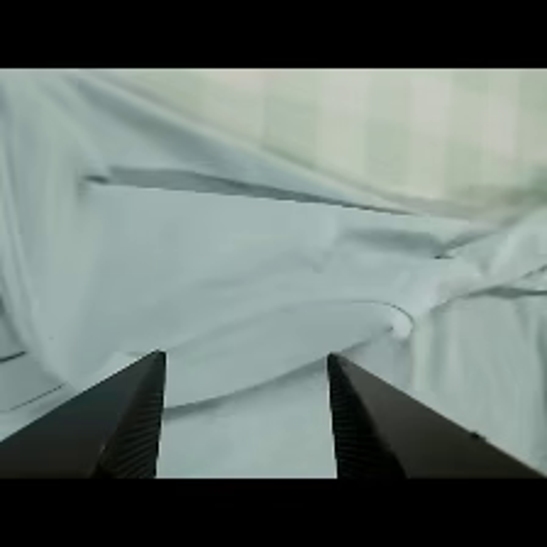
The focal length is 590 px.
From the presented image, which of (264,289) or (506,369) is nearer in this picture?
(264,289)

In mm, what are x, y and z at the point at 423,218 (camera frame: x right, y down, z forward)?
(120, -46, 416)

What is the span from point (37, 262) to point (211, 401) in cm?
12.5

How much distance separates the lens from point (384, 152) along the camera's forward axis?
0.39m

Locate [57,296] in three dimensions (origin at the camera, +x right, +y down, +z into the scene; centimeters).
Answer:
(-9.7, 0.7, 28.7)

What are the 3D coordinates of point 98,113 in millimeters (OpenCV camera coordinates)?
(-76, -83, 286)

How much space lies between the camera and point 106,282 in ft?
0.98

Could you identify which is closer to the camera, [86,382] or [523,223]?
[86,382]

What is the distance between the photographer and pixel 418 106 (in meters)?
0.41

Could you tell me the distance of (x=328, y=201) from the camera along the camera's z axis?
37.1 centimetres

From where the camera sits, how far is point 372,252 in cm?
39.3

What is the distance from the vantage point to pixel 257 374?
0.35 meters

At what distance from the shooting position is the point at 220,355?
1.110ft

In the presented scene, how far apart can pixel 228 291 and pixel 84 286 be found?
83mm

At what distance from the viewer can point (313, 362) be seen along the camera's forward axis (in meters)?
0.37

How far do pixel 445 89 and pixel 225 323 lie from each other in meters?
0.24

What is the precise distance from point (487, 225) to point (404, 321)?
0.11 metres

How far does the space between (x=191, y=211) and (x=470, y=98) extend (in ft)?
0.80

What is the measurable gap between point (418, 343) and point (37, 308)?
10.42 inches

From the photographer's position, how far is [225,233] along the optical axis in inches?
13.16
